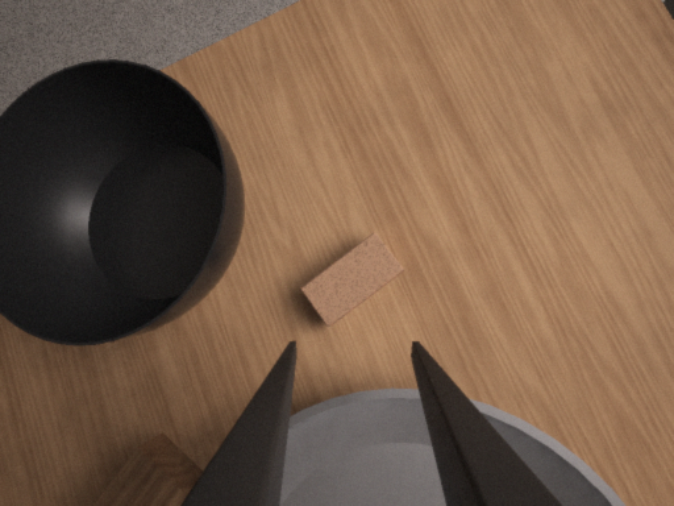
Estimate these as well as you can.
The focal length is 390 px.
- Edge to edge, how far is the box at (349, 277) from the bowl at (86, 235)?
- 4.3 centimeters
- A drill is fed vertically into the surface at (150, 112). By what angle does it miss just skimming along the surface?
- 26°
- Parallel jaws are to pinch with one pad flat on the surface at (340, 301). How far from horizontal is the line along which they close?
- 90°
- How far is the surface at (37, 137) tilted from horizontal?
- 81°
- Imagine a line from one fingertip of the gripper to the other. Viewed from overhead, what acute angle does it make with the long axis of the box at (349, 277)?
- 37°
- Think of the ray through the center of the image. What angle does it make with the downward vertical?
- 11°
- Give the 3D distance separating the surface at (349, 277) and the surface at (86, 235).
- 18.9 centimeters
